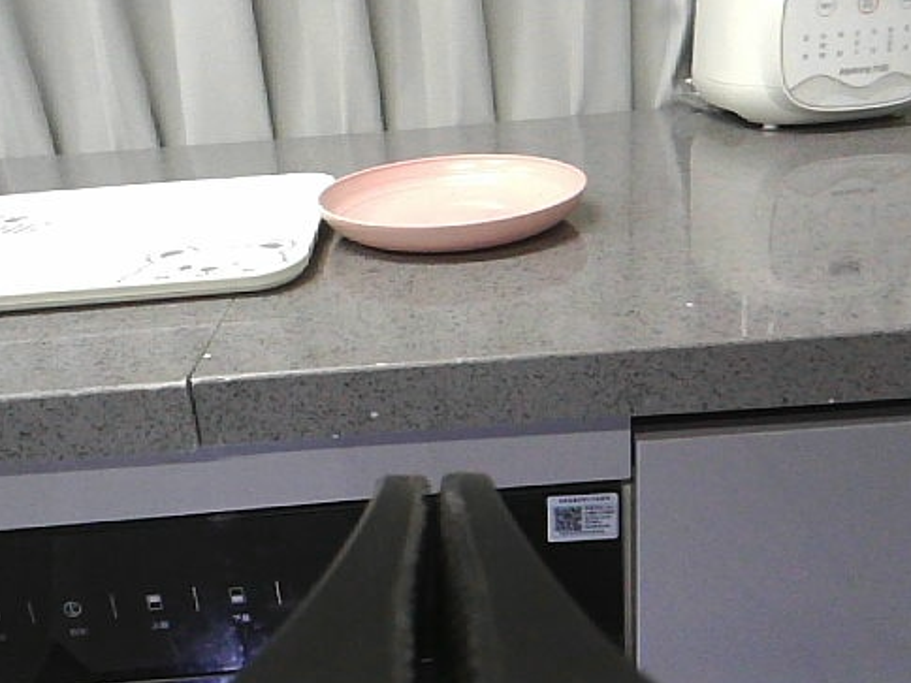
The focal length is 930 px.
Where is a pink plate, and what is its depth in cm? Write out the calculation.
Position in the image: (447, 204)
Edge pixels: (320, 203), (576, 203)
Span in the image = 576 - 320 = 256 px
Physical span ~ 19.2 cm
Depth = focal length * physical span / span in the image = 930 * 19.2 / 256 = 69.8 cm
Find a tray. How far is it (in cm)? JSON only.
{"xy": [217, 236], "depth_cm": 69.1}
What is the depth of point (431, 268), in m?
0.601
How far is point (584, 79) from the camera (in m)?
1.054
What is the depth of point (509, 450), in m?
0.506
